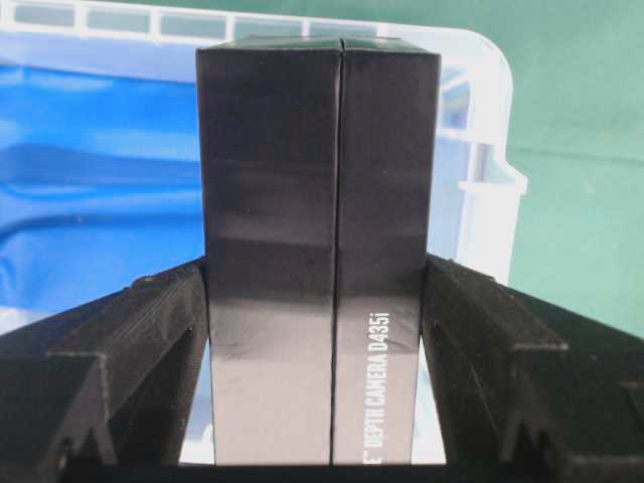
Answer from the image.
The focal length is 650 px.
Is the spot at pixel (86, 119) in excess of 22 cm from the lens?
Yes.
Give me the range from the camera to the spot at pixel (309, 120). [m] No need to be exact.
0.13 m.
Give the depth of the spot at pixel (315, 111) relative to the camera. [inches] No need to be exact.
5 in.
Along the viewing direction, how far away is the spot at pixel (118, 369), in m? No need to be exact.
0.11 m.
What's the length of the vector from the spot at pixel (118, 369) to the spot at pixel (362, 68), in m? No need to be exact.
0.07 m.
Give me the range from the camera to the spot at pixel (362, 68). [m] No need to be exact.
0.13 m.
